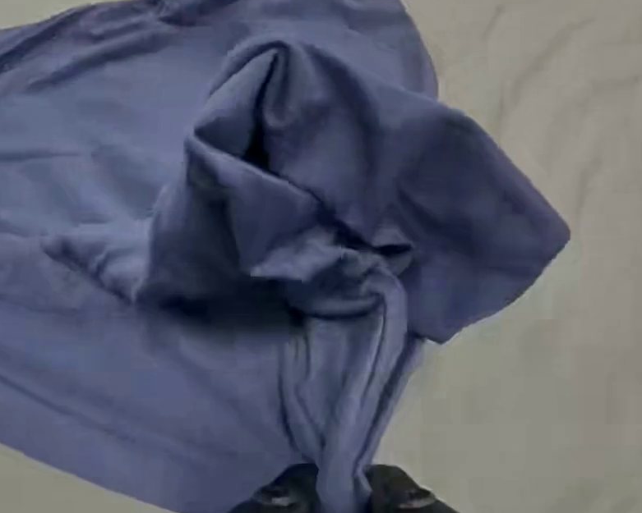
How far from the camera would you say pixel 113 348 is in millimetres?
188

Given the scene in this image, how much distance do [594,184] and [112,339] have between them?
0.260m

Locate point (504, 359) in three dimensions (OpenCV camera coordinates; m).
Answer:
(0.081, 0.045, 0.193)

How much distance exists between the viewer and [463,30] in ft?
0.989

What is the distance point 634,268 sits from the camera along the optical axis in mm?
205

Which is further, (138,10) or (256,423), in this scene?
(138,10)

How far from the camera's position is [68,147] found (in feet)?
0.811

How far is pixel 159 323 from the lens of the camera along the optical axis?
7.48 inches

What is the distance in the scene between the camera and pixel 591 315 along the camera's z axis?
7.75 inches

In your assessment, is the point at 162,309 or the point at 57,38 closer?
the point at 162,309

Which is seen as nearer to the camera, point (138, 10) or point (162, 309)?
point (162, 309)

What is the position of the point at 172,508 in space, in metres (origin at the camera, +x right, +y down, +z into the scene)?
(-0.061, 0.102, 0.166)

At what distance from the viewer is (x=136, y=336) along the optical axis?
190 mm

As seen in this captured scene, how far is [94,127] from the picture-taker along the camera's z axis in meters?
0.252

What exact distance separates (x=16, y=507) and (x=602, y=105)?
1.348 feet

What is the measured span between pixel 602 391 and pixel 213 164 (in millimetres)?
186

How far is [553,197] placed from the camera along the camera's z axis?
0.230 m

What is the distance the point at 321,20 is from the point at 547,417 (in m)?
0.251

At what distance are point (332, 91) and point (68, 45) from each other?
0.874 ft

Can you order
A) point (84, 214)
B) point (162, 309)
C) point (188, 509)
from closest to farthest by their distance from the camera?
point (188, 509) → point (162, 309) → point (84, 214)

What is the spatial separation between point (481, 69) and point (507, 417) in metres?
0.218

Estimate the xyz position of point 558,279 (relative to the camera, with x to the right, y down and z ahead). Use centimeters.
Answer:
(11.5, 1.1, 20.7)

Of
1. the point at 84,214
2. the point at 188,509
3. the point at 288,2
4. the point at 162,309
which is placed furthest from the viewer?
the point at 288,2
